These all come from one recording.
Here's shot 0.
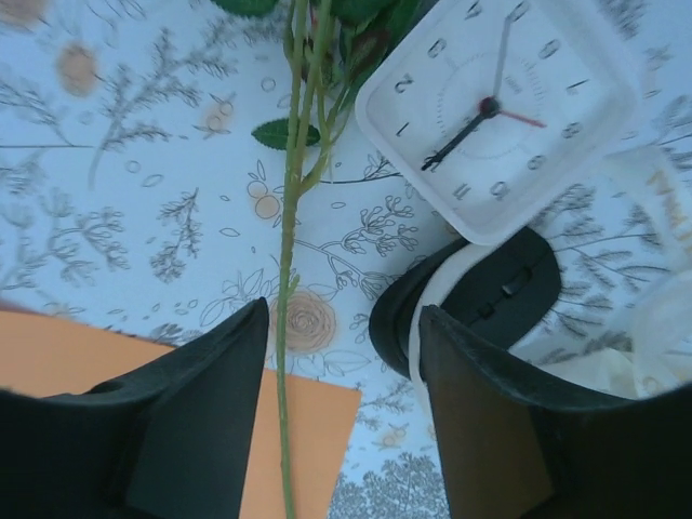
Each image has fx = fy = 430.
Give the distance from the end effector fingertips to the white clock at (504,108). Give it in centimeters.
9.9
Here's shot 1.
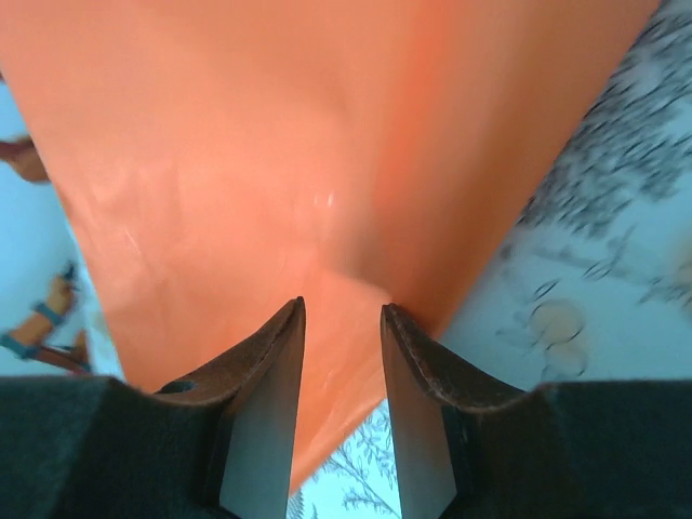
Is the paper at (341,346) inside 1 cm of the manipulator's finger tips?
no
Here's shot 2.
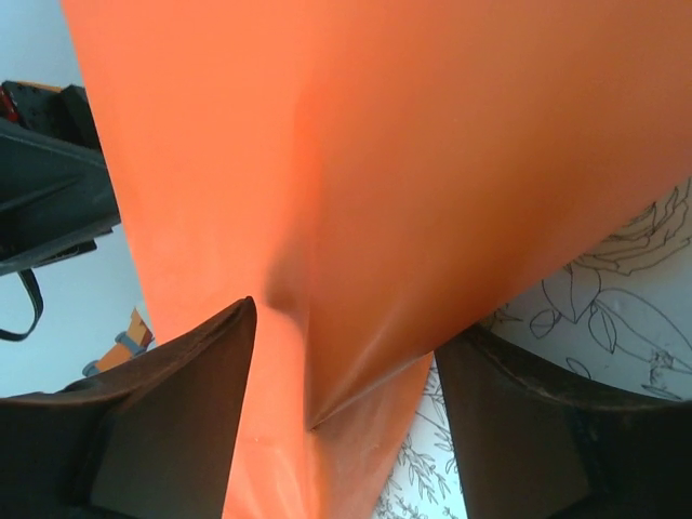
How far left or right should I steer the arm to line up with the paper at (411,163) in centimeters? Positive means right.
1.6
